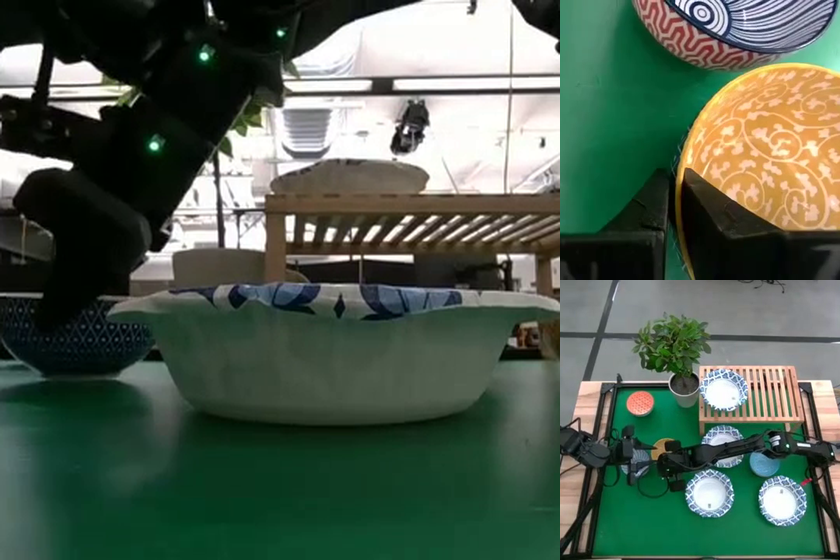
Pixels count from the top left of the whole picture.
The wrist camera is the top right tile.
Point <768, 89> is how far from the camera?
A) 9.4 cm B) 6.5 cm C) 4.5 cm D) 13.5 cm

D) 13.5 cm

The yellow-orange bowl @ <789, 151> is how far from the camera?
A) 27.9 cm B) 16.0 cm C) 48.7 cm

B) 16.0 cm

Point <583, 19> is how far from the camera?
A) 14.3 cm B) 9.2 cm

A) 14.3 cm

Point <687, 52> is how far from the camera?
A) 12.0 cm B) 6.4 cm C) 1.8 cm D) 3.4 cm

A) 12.0 cm

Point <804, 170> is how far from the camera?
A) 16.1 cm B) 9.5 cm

A) 16.1 cm

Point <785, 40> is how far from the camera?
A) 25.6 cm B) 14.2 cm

B) 14.2 cm

